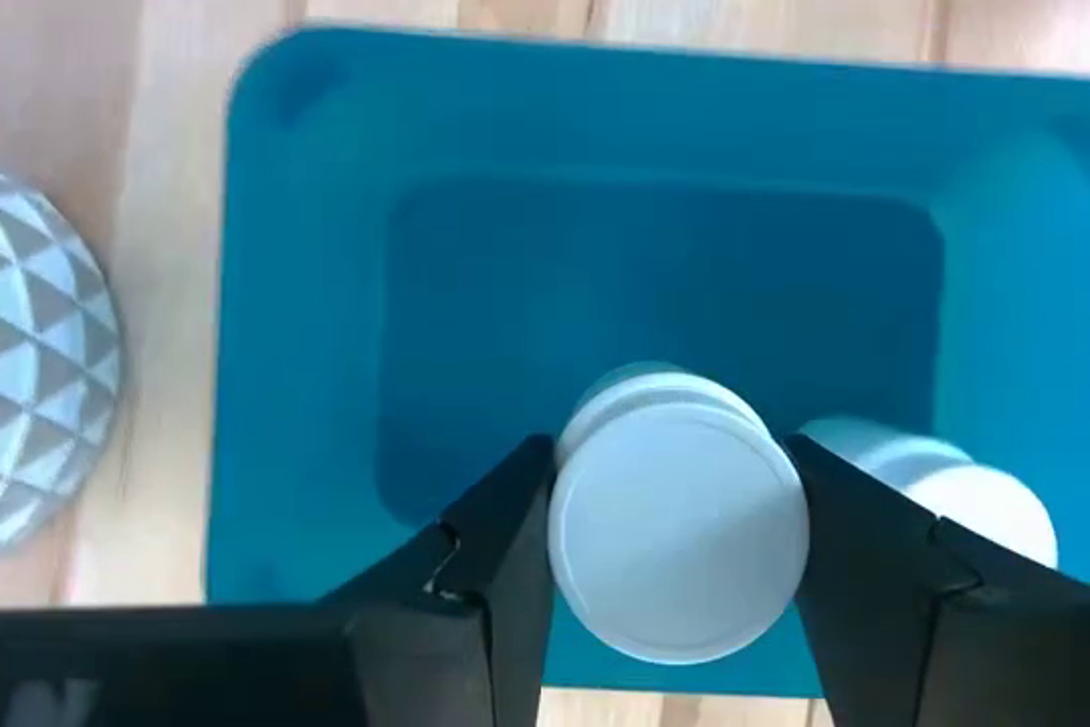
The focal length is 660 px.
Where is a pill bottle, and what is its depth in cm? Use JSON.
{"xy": [679, 513], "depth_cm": 8.5}
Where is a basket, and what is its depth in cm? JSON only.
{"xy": [297, 364], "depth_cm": 14.9}
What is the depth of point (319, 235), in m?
0.16
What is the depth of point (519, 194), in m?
0.19
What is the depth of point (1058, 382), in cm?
14.9
